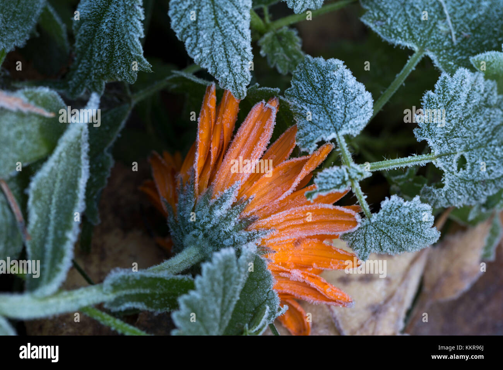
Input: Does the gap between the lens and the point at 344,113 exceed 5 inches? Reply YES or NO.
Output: YES.
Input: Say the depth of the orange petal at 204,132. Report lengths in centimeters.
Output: 17.8 centimeters.
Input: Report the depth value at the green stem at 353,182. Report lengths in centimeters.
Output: 16.9 centimeters.
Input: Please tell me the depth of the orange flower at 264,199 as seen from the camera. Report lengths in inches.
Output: 7.0 inches.
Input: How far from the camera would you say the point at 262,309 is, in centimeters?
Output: 17.1 centimeters.
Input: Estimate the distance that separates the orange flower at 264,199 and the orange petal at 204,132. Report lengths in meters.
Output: 0.022 meters.
